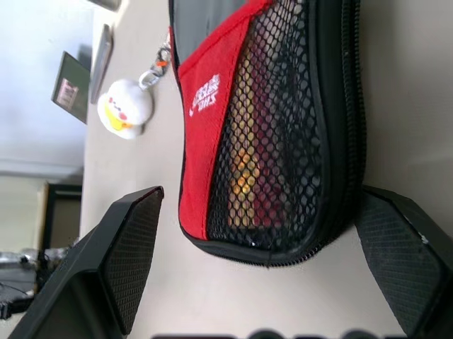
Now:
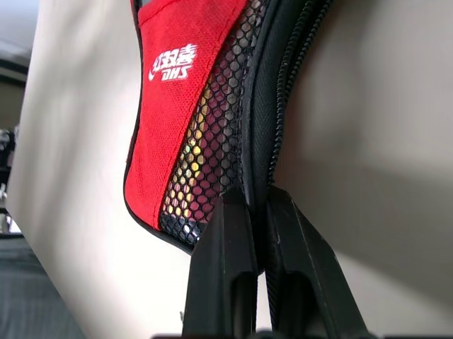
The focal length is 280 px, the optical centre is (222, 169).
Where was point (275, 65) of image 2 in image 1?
moved
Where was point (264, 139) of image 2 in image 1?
moved
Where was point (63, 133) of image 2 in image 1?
[124, 153]
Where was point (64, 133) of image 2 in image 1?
[124, 152]
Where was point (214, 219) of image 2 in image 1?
on the gripper
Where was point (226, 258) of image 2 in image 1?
on the gripper
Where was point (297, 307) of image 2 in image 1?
on the gripper
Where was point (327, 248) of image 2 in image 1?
on the gripper
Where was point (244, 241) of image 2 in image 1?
on the gripper
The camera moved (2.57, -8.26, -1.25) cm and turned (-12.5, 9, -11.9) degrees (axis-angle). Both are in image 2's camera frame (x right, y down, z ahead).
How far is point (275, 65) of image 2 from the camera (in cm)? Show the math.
Match in image 1: it moved, so can't triangulate
Estimated depth ~ 8.5 cm
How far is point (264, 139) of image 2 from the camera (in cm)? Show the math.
Match in image 1: it moved, so can't triangulate
Estimated depth ~ 8.0 cm
